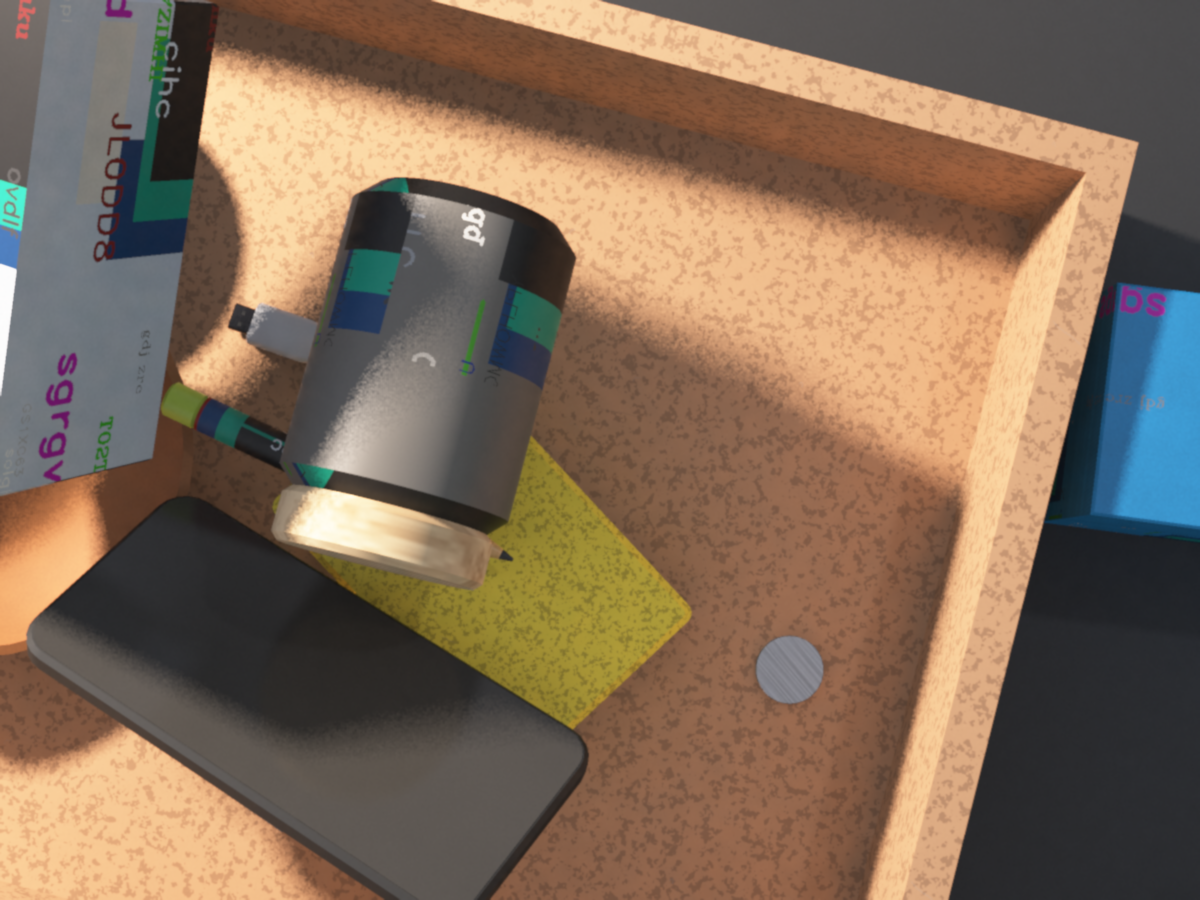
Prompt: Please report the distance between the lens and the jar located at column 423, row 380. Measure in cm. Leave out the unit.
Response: 51.5

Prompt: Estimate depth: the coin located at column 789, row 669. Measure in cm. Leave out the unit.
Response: 61.3

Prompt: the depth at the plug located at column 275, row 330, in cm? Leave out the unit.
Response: 61.4

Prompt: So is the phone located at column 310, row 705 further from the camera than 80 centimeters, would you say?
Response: No

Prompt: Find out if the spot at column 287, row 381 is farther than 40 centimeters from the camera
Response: Yes

